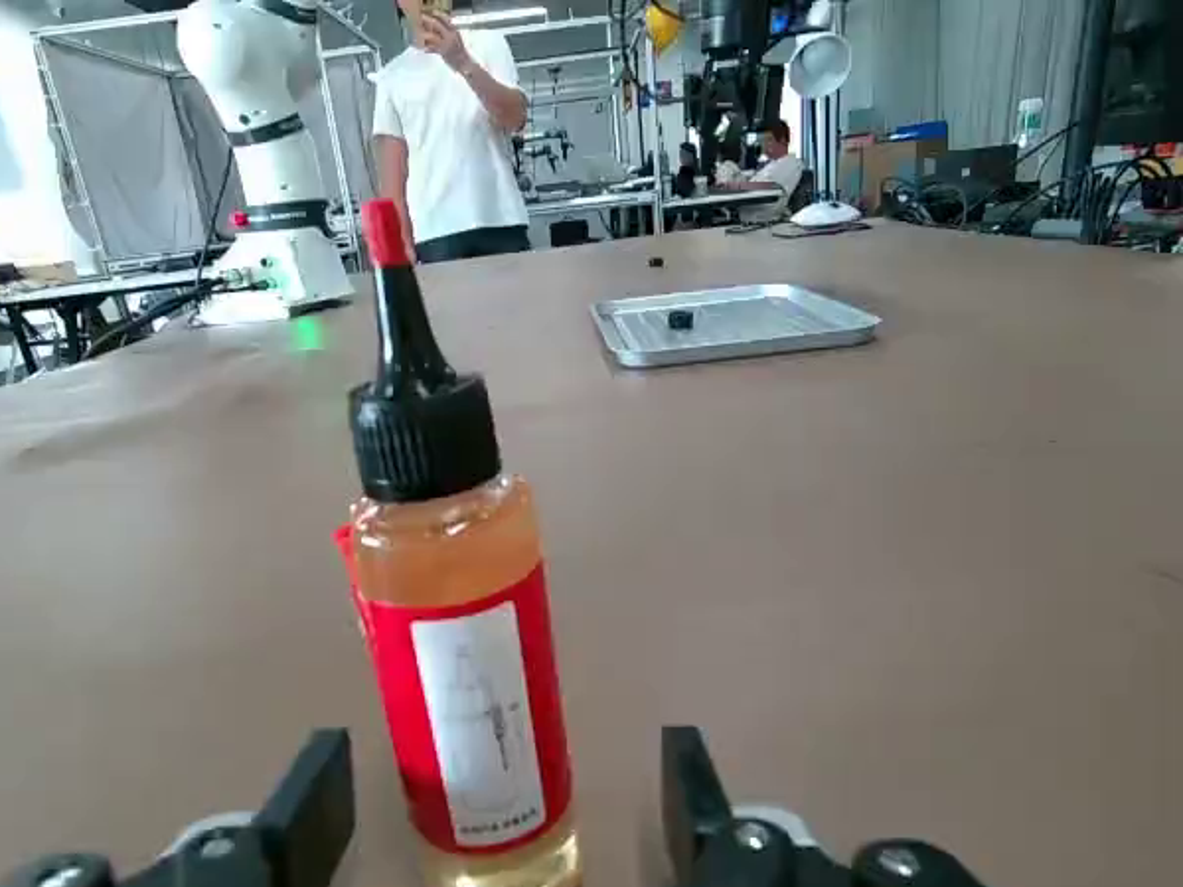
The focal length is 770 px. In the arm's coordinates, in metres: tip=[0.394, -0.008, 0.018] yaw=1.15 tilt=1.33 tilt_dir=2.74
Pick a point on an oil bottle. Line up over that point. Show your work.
Oil bottle: pixel (455, 690)
Going straight down, the gripper lands at: (525, 833)
Error right in the picture ≈ -0.003 m
Error up in the picture ≈ -0.025 m (measured parallel to the ground, though from here the point appears above the landing spot)
Picture right, in the arm's axes = (cos(yaw), sin(yaw)) = (cos(1.15), sin(1.15)) = (0.408, 0.913)
Picture up, in the arm's axes = (-sin(yaw), cos(yaw)) = (-0.913, 0.408)
Move = error right * picture right + error up * picture up = -0.003 * (0.408, 0.913) + (-0.025) * (-0.913, 0.408) = (0.022, -0.013) m
New position = tip + move = (0.394, -0.008) + (0.022, -0.013) = (0.416, -0.021) m
Distance to move = sqrt(0.022^2 + (-0.013)^2) = 0.026 m
Already lined up (within 0.02 m)? 0.026 >= 0.02, so no
